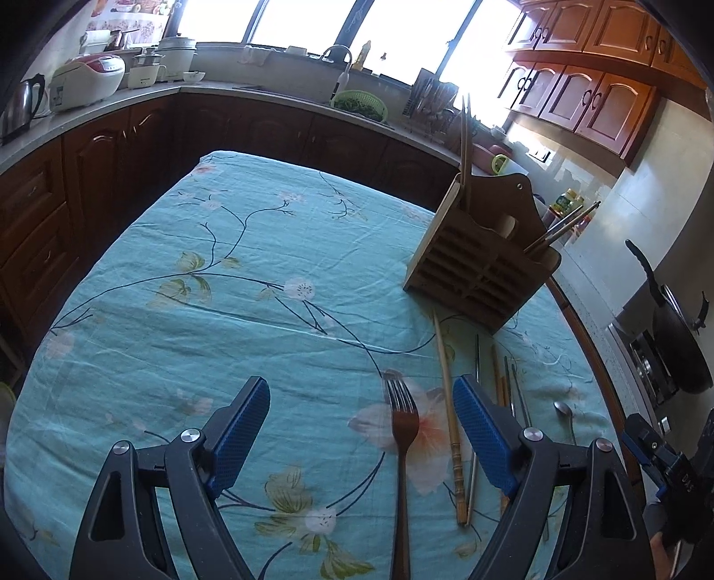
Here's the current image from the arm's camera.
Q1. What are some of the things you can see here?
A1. Fork, chopsticks, spoon, utensil holder, tablecloth, cabinets, pan

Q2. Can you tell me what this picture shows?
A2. A gripper reaches over a kitchen table where a utensil holder stands and some cutlery is laid out, with counters and cabinets around the room.

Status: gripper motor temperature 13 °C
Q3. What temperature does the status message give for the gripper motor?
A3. The gripper motor temperature is given as 13 °C.

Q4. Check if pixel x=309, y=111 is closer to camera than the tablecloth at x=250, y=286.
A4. no

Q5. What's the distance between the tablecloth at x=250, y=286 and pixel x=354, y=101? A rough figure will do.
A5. 1475 mm

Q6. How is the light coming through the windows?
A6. Very bright, washed out

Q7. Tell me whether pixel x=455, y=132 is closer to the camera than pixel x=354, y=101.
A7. no

